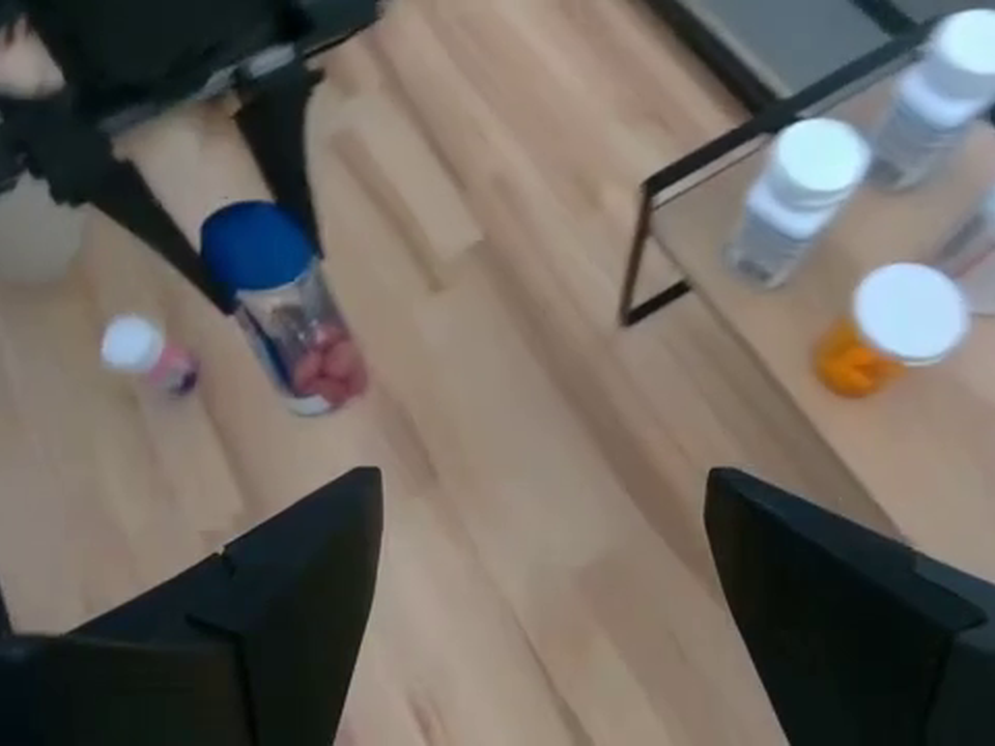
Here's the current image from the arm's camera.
Question: How far laterally do the gripper fingers have to travel to be aligned with the white aspirin bottle at column 979, row 54?
(A) left 215 mm
(B) right 215 mm
Answer: B

Question: left/right distance from the fingertips to the blue-capped bottle at column 260, row 257
(A) right 99 mm
(B) left 99 mm
Answer: B

Question: Robot, how far forward along the gripper's pointing direction is the blue-capped bottle at column 260, row 257 from your fingertips?
(A) 164 mm
(B) 330 mm
Answer: A

Question: Would a 200 mm advance of the TCP along its approach vector fall short of the white aspirin bottle at column 979, row 54?
(A) Yes
(B) No
Answer: A

